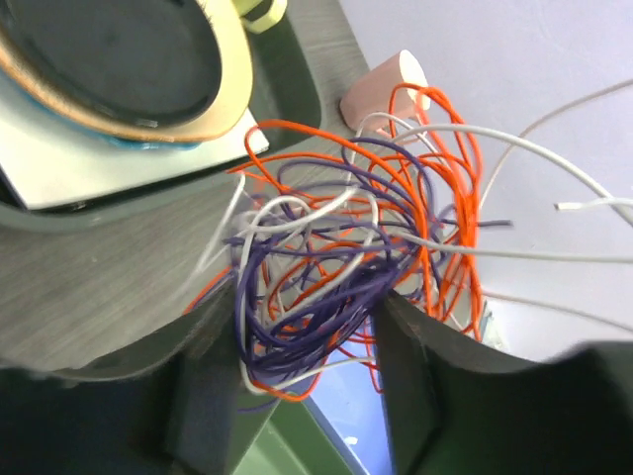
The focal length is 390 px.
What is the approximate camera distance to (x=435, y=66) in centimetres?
68.1

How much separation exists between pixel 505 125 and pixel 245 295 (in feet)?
2.246

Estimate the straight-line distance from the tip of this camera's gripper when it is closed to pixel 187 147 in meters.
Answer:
0.192

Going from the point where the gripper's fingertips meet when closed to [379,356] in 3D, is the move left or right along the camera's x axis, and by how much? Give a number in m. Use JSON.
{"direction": "right", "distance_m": 0.020}

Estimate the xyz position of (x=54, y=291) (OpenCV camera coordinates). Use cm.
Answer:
(-17.0, 3.3, 24.9)

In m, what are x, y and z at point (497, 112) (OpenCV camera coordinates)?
(0.310, -0.220, 0.667)

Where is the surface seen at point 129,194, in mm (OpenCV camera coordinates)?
(-131, -31, 268)

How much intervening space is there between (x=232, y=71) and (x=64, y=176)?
15.7 cm

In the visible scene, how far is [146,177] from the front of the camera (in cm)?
27.9

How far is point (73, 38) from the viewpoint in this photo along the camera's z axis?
23.9cm

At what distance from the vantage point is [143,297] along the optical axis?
0.957ft

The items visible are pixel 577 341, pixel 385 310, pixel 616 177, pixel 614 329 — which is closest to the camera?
pixel 385 310

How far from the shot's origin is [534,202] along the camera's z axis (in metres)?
0.703

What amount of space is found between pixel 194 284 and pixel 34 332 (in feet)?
0.385

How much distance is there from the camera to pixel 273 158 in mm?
338

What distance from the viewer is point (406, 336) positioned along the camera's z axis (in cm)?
8.8

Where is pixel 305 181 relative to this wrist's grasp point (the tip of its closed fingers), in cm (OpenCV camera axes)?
(-1.2, -8.9, 32.6)

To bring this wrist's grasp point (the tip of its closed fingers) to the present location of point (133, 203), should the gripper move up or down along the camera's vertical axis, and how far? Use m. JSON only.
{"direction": "up", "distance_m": 0.040}

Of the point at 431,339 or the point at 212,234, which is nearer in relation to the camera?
the point at 431,339

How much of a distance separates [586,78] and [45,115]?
0.698 metres

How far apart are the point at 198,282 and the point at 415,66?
0.424 metres

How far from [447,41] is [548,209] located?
1.138 feet

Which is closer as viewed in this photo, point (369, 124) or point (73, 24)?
point (73, 24)

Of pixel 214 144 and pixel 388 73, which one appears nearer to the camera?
pixel 214 144

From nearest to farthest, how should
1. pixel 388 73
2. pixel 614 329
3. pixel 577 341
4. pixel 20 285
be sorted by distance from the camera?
pixel 20 285
pixel 388 73
pixel 614 329
pixel 577 341

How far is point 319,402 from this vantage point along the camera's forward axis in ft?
1.310

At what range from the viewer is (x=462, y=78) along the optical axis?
668 mm
